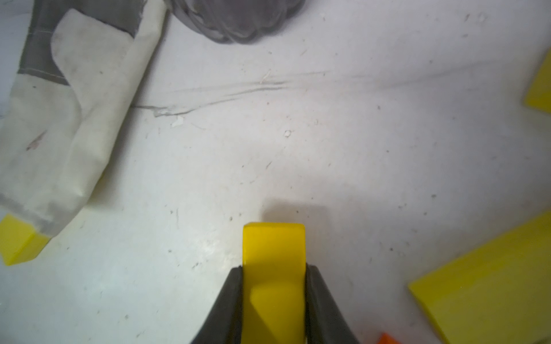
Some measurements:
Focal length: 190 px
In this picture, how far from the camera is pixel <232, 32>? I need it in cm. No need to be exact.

Approximately 12 cm

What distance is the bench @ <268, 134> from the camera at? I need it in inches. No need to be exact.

Approximately 5 in

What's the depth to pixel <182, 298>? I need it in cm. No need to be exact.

Approximately 12 cm

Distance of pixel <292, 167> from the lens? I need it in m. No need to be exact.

Approximately 0.11 m

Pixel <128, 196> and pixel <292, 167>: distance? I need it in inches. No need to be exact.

Approximately 5 in

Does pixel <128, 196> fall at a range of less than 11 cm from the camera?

No

